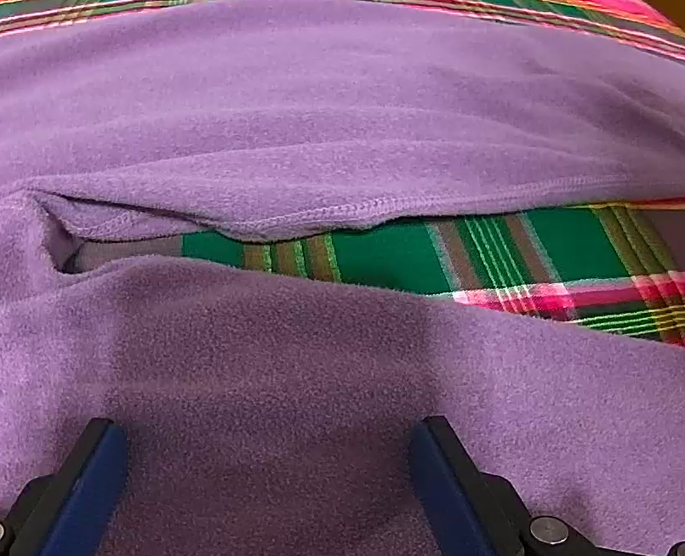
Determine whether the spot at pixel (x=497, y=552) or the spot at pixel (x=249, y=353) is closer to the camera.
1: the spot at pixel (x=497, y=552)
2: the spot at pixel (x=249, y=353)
1
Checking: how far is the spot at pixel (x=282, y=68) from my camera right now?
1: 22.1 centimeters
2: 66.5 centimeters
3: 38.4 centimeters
1
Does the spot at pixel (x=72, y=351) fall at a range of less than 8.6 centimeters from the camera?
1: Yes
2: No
2
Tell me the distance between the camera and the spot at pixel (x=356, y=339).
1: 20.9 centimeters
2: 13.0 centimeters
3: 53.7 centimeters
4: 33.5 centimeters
2
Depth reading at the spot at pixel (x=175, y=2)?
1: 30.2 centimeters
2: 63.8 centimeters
1
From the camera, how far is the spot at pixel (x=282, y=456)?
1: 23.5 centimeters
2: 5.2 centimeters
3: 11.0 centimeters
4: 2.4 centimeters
3
